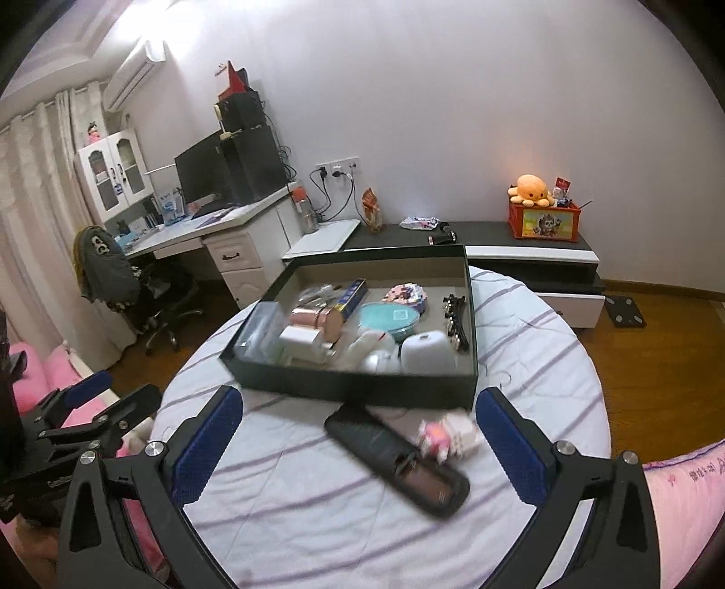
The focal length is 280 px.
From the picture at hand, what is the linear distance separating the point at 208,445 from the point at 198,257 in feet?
8.195

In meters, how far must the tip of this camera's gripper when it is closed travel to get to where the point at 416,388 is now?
0.119

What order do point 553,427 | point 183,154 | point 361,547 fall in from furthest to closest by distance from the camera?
point 183,154 > point 553,427 > point 361,547

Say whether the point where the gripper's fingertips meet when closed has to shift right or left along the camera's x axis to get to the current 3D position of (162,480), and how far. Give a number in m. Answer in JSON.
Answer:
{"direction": "left", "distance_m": 0.054}

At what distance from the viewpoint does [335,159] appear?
1.313 metres

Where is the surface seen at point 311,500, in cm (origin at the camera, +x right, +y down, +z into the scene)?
(-4.0, 16.5, 20.0)

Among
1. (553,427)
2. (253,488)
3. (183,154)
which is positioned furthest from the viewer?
(183,154)

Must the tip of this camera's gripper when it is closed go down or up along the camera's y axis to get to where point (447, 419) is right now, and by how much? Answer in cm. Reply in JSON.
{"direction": "down", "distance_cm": 5.4}

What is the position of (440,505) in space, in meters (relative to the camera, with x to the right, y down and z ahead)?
(0.062, 0.144, 0.164)

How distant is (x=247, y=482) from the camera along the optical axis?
221 mm

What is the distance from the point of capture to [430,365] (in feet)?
0.816

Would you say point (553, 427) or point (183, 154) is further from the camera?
point (183, 154)

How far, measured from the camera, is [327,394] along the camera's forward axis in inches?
10.79

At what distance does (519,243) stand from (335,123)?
1052 mm

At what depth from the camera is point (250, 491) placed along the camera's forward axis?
212 millimetres

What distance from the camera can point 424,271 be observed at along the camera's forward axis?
0.412 metres

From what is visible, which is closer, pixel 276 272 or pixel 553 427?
pixel 553 427

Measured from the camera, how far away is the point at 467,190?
1.214 m

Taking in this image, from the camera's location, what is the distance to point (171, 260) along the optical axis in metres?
1.644

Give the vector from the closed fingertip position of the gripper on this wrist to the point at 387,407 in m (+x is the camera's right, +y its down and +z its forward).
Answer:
(0.029, 0.058, 0.134)

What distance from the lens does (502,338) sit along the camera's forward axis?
11.56 inches

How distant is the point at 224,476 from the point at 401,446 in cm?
18.3

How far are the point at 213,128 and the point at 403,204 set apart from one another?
1.322 meters

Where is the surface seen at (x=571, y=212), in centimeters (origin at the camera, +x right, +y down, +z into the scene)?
(92.5, -42.6, 89.1)

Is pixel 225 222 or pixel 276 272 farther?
pixel 276 272

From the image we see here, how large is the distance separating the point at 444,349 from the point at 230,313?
1920 mm

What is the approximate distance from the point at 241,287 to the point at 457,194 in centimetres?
118.5
